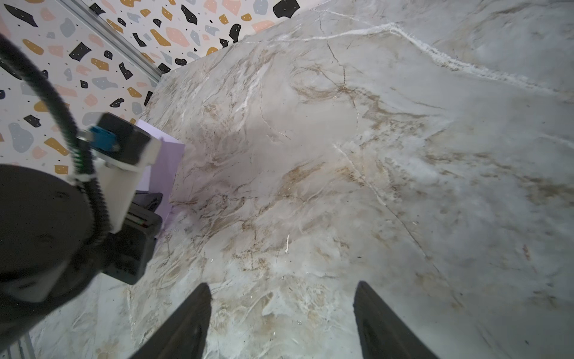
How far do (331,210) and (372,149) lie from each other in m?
0.07

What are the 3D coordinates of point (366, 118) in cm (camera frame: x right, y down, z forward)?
(9.5, -6.3, 22.9)

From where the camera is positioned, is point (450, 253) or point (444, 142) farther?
point (444, 142)

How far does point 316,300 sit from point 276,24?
516 millimetres

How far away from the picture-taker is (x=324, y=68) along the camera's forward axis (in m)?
0.29

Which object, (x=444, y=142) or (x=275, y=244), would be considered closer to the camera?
(x=444, y=142)

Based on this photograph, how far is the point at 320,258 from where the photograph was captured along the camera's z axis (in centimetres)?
19.5

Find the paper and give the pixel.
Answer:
(169, 168)

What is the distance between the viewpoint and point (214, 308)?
0.759 feet

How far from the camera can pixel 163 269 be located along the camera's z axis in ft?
0.99

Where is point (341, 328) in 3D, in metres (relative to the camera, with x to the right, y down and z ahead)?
(0.048, 0.116, 0.165)

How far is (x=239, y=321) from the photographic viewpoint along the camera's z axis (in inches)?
8.27

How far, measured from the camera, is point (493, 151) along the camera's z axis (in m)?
0.16

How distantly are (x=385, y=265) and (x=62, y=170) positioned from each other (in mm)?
784

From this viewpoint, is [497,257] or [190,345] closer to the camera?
[190,345]

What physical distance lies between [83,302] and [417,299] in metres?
0.54

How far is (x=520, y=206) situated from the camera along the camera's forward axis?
0.14 meters

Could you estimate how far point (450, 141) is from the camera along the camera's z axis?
7.01 inches
